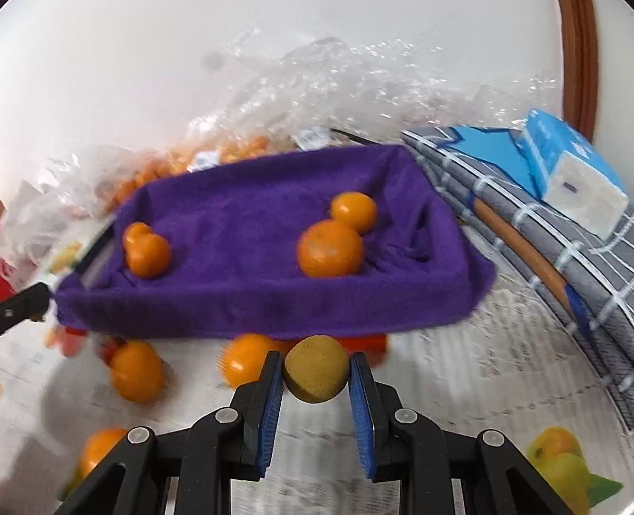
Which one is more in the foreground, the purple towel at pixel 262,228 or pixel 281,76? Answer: Closer: the purple towel at pixel 262,228
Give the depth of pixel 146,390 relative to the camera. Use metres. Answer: Roughly 0.133 metres.
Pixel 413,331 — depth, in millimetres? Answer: The camera is 157 millimetres from pixel 413,331.
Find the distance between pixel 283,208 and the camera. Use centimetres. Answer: Close to 27.4 centimetres.
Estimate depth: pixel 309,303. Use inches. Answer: 5.9 inches or so.
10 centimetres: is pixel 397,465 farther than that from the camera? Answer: No.
